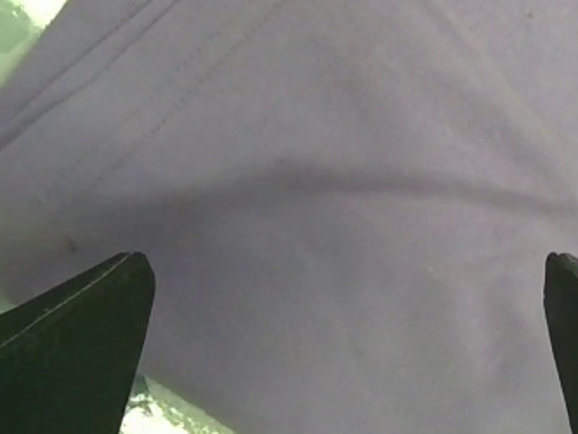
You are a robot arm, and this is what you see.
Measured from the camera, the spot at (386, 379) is 20.9 centimeters away.
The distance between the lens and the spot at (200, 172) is 18.8 centimeters.
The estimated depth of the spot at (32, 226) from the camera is 17.9 centimeters.
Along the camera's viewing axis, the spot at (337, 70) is 19.6 centimeters out.
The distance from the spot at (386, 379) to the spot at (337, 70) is 9.5 centimeters.
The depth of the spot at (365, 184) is 20.2 centimeters.
